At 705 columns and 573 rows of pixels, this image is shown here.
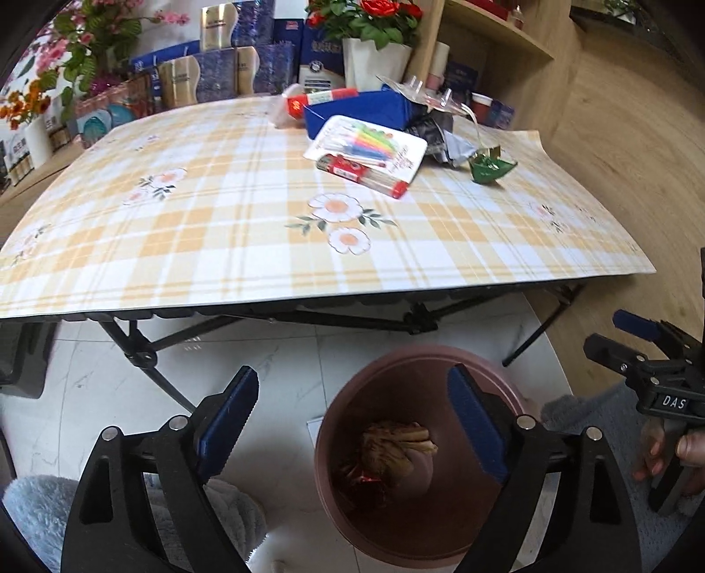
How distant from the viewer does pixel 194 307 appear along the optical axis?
126mm

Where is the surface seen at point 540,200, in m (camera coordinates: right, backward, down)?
(0.267, -0.296, -0.129)

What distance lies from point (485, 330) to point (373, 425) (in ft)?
1.702

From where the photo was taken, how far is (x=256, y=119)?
33.2cm

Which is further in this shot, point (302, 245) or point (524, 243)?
point (524, 243)

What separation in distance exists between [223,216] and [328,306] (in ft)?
0.338

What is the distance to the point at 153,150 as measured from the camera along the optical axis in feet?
0.820

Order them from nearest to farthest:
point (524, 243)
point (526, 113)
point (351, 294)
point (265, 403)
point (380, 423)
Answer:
1. point (351, 294)
2. point (524, 243)
3. point (380, 423)
4. point (265, 403)
5. point (526, 113)

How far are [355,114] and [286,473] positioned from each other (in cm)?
62.3

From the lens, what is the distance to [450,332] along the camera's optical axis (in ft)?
2.448

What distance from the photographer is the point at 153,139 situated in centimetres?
28.2

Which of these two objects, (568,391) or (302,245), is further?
(568,391)

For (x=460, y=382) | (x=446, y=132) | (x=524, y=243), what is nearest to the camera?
(x=460, y=382)

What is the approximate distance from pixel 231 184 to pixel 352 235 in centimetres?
11.7

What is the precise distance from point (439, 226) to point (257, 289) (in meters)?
0.142

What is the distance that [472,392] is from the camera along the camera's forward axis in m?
0.088

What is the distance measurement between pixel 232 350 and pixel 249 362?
5.6cm

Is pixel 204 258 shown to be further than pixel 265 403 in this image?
No

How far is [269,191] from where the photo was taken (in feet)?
0.648

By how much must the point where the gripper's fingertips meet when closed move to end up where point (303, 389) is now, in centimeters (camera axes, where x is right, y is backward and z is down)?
(-10.8, -45.9, 18.7)

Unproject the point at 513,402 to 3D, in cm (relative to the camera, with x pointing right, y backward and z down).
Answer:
(20.4, -27.5, 13.7)

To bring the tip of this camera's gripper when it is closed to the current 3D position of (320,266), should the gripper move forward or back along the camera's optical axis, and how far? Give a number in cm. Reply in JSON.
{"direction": "forward", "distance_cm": 2.3}

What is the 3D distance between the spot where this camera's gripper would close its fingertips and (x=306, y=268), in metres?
0.058

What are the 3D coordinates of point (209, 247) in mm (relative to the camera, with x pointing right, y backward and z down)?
(-88, -151, -28)

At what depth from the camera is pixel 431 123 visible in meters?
0.243

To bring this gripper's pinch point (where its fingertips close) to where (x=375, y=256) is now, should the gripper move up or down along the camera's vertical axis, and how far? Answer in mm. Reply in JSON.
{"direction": "up", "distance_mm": 57}

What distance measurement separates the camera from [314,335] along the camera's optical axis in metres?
0.685
